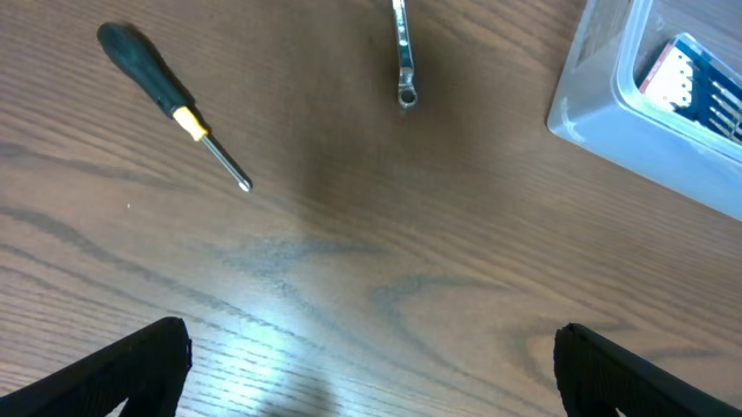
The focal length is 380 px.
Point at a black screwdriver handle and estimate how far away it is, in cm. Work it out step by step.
Location: (122, 41)
Edges: (102, 24), (184, 105)
Size in pixels = √((184 − 102)² + (105 − 24)²) = 115 px
Actual size ≈ 7.7 cm
Depth = focal length × actual size ÷ size in pixels = 380 × 7.7 ÷ 115 = 25.4 cm
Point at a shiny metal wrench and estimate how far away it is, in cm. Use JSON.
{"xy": [406, 90], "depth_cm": 29.2}
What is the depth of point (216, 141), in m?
0.28
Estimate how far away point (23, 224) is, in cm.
25.5
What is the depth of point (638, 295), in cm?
31.3
